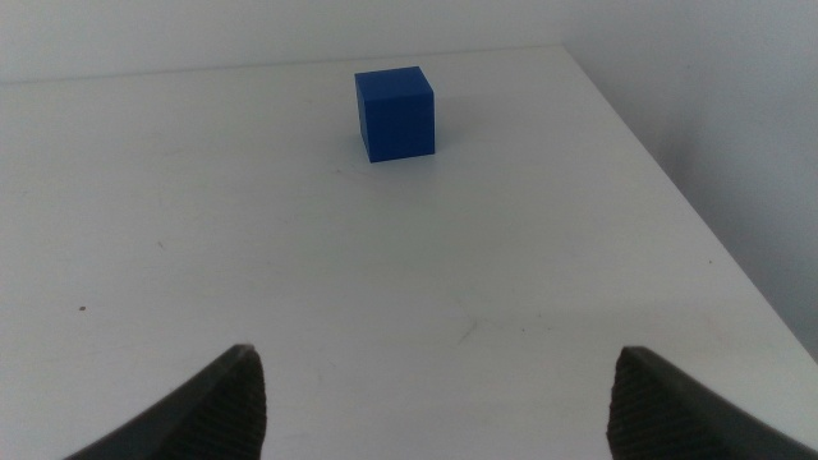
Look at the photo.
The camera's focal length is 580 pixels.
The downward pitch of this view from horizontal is 37 deg.
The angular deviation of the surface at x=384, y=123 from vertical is 5 deg.
